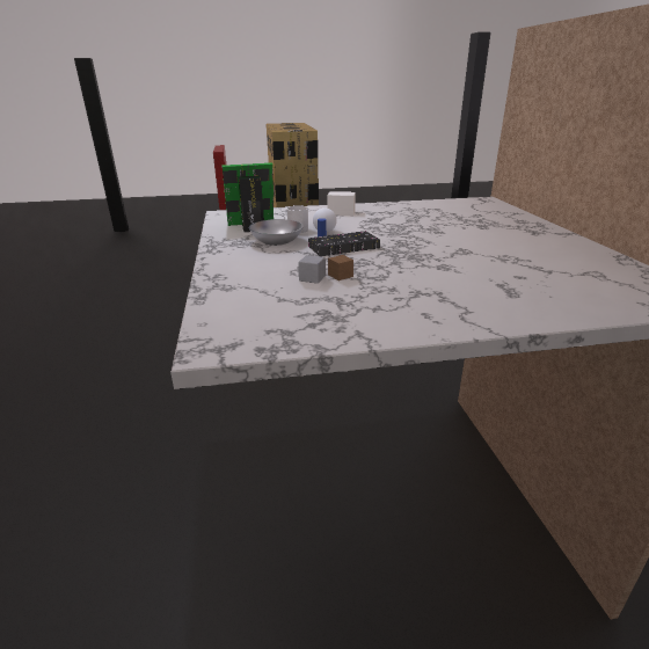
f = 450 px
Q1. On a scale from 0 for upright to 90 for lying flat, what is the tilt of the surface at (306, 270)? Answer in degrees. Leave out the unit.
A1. 0

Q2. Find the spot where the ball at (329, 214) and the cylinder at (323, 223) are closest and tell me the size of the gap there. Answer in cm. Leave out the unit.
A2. 3.1

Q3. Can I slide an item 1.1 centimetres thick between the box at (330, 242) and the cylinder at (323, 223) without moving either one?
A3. Yes

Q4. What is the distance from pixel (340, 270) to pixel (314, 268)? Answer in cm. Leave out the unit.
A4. 4.9

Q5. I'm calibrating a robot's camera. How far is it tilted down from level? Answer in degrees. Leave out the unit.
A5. 28

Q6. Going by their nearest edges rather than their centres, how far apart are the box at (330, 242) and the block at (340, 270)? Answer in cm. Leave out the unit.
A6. 9.6

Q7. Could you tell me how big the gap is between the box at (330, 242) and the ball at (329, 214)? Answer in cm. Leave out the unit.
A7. 6.2

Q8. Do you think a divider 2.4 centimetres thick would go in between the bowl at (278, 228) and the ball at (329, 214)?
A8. Yes

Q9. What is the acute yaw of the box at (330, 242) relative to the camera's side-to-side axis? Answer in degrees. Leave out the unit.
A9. 21

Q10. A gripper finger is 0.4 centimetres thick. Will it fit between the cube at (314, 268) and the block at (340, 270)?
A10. Yes

